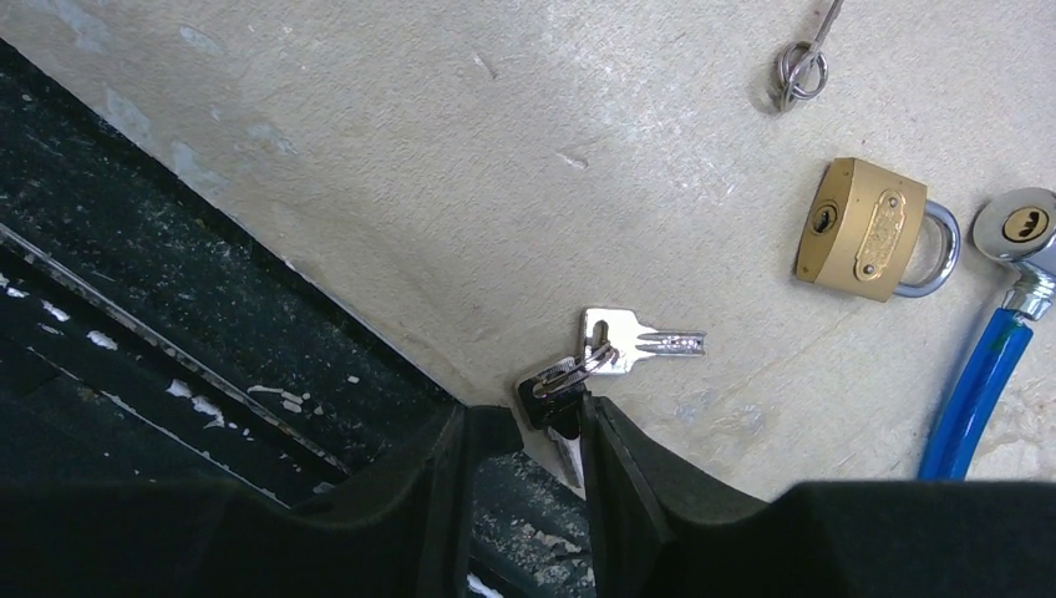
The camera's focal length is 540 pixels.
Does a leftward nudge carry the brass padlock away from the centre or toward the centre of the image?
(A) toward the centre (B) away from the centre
A
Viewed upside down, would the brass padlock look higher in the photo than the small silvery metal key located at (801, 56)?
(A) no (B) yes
B
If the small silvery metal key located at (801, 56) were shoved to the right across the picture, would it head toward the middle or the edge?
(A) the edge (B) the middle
A
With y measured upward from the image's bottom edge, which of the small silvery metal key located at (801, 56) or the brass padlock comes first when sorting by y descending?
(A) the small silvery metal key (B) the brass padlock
A
